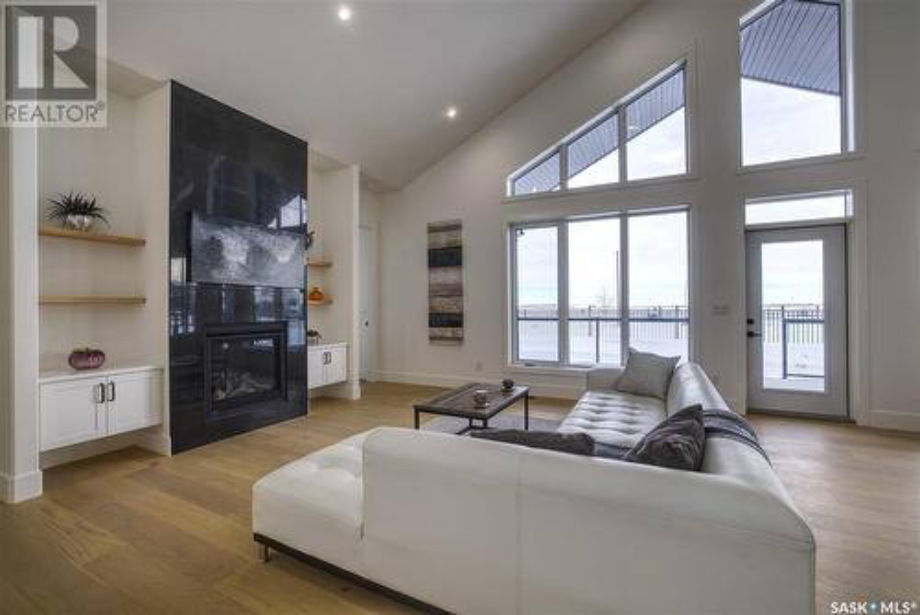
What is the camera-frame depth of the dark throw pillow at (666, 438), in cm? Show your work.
Edge pixels: (626, 455), (704, 455)
Actual size parallel to the image plane: about 27.1 cm
Apparent size = 704 - 626 = 78 px
Focal length: about 410 px
Depth = focal length * actual size / apparent size = 410 * 27.1 / 78 = 142.4 cm
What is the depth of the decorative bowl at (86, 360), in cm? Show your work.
Edge pixels: (67, 360), (105, 357)
Actual size parallel to the image plane: about 28.6 cm
Apparent size = sqrt((105 - 67)^2 + (360 - 357)^2) = 38 px
Depth = focal length * actual size / apparent size = 410 * 28.6 / 38 = 308.6 cm
